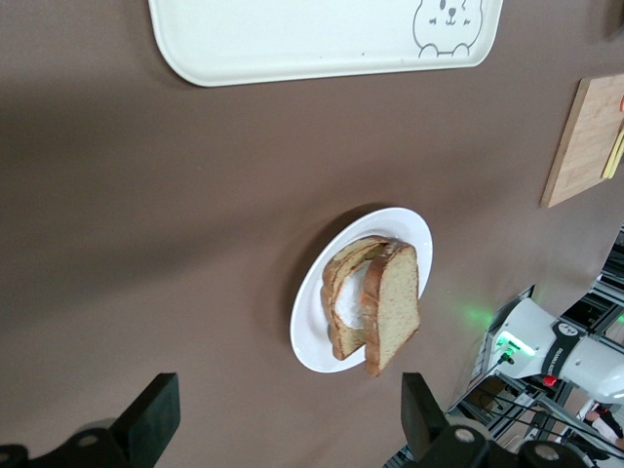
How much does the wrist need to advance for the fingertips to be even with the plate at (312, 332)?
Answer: Roughly 27.5 cm
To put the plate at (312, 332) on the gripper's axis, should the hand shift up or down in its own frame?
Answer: Down
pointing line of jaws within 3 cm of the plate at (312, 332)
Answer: No
